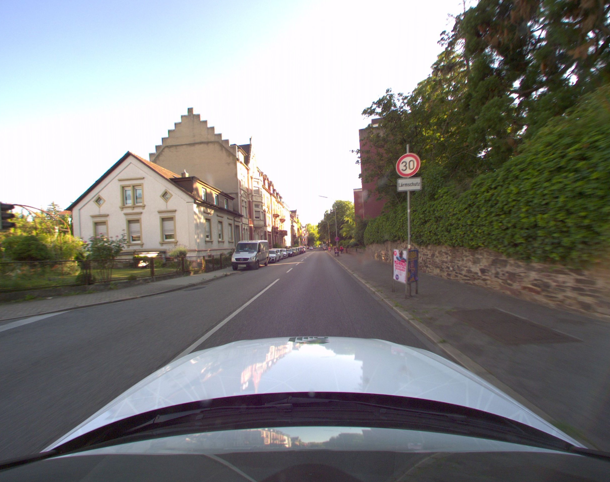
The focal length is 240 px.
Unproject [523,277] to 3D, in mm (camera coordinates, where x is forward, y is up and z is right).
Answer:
(5340, -802, 4825)

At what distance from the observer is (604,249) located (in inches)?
141

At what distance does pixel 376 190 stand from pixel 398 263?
280 inches

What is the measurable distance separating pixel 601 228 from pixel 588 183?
68 cm

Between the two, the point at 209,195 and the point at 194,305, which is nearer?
the point at 194,305

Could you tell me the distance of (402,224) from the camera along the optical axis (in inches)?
486

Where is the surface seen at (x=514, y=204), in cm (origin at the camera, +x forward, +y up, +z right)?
(507, 75, 438)

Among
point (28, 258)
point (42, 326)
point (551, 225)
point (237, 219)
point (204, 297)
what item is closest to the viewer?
point (551, 225)

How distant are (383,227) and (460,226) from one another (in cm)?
910

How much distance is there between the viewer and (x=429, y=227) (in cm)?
924

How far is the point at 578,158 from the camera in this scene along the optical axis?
12.7 feet

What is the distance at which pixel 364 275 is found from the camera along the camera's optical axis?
11.8 meters

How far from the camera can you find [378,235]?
1780 cm

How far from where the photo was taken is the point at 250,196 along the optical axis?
120 ft

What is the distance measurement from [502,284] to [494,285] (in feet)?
1.16

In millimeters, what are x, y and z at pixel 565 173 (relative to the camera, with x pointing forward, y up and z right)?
(4071, 1111, 4364)

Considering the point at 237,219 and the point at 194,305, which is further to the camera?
the point at 237,219

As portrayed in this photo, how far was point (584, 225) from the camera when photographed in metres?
3.83

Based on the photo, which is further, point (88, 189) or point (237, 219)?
point (237, 219)

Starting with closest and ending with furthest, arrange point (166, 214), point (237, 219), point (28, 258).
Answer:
point (28, 258) < point (166, 214) < point (237, 219)

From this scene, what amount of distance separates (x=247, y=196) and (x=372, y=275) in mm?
28525

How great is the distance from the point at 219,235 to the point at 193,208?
620 centimetres

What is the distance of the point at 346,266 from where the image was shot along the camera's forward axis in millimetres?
16853
